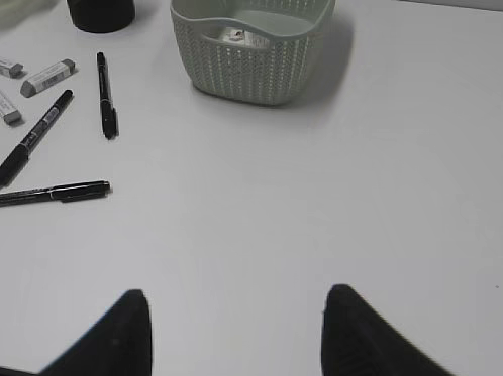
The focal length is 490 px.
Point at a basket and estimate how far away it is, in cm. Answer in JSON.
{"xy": [249, 50], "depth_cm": 45.9}
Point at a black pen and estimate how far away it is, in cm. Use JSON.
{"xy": [16, 160], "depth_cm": 45.5}
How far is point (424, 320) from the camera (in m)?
0.366
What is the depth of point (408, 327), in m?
0.362
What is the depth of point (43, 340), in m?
0.355
